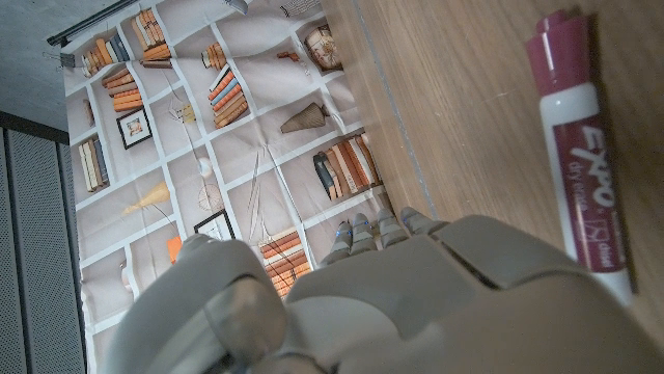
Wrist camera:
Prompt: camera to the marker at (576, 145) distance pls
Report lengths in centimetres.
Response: approximately 9.7 centimeters

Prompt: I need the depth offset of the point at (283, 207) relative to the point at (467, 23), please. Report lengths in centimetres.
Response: approximately 43.4 centimeters

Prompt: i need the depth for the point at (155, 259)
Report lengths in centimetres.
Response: approximately 61.3 centimeters

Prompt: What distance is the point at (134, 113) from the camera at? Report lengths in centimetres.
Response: approximately 71.4 centimeters

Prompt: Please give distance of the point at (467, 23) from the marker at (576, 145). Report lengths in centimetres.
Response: approximately 10.4 centimeters

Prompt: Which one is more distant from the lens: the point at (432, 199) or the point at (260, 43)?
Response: the point at (260, 43)

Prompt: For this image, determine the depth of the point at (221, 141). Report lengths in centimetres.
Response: approximately 65.1 centimeters

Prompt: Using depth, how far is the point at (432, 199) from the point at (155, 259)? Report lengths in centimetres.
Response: approximately 68.7 centimeters

